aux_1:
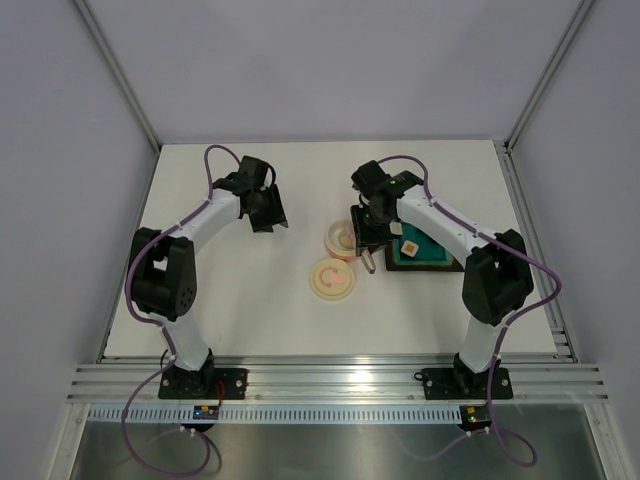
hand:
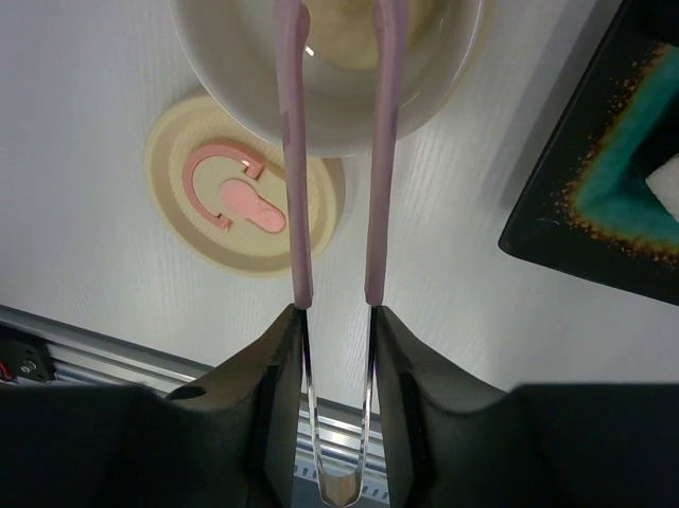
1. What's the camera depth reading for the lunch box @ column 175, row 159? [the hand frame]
Somewhere near 0.231 metres.
